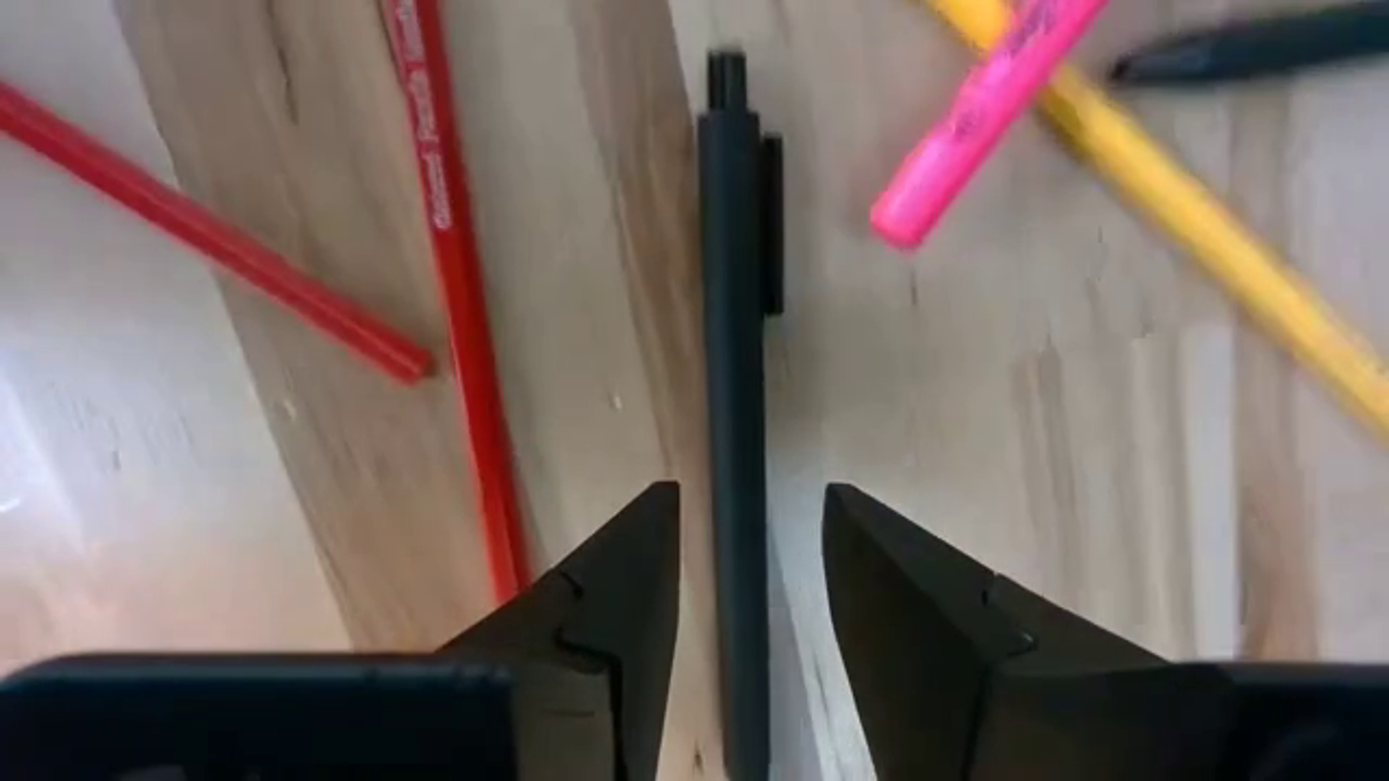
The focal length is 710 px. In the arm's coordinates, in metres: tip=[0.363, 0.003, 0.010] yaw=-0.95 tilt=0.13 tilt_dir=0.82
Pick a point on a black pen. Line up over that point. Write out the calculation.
Black pen: pixel (738, 372)
Where the gripper would land: (758, 479)
Gap right in the picture ≈ -0.004 m
Gap up in the picture ≈ 0.020 m
Picture right, in the arm's axes = (cos(yaw), sin(yaw)) = (cos(-0.95), sin(-0.95)) = (0.582, -0.813)
Picture up, in the arm's axes = (-sin(yaw), cos(yaw)) = (0.813, 0.582)
Move = gap right × picture right + gap up × picture up = -0.004 × (0.582, -0.813) + 0.020 × (0.813, 0.582) = (0.014, 0.015) m
Target = tip + move = (0.363, 0.003) + (0.014, 0.015) = (0.377, 0.018) m
Distance to move = √(0.014² + 0.015²) = 0.021 m
Lined up before the move (within 0.02 m)? 0.021 ≥ 0.02, so no
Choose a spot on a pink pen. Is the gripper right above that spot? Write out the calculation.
Pink pen: pixel (988, 109)
Where the gripper would land: (758, 479)
Gap right in the picture ≈ 0.033 m
Gap up in the picture ≈ 0.061 m
Picture right, in the arm's axes = (cos(yaw), sin(yaw)) = (cos(-0.95), sin(-0.95)) = (0.582, -0.813)
Picture up, in the arm's axes = (-sin(yaw), cos(yaw)) = (0.813, 0.582)
Move = gap right × picture right + gap up × picture up = 0.033 × (0.582, -0.813) + 0.061 × (0.813, 0.582) = (0.069, 0.009) m
Target = tip + move = (0.363, 0.003) + (0.069, 0.009) = (0.432, 0.012) m
Distance to move = √(0.069² + 0.009²) = 0.070 m
Lined up (within 0.02 m)? 0.070 ≥ 0.02, so no
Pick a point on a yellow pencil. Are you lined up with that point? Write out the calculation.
Yellow pencil: pixel (1205, 218)
Where the gripper would land: (758, 479)
Gap right in the picture ≈ 0.075 m
Gap up in the picture ≈ 0.046 m
Picture right, in the arm's axes = (cos(yaw), sin(yaw)) = (cos(-0.95), sin(-0.95)) = (0.582, -0.813)
Picture up, in the arm's axes = (-sin(yaw), cos(yaw)) = (0.813, 0.582)
Move = gap right × picture right + gap up × picture up = 0.075 × (0.582, -0.813) + 0.046 × (0.813, 0.582) = (0.081, -0.034) m
Target = tip + move = (0.363, 0.003) + (0.081, -0.034) = (0.444, -0.031) m
Distance to move = √(0.081² + (-0.034)²) = 0.088 m
Lined up (within 0.02 m)? 0.088 ≥ 0.02, so no
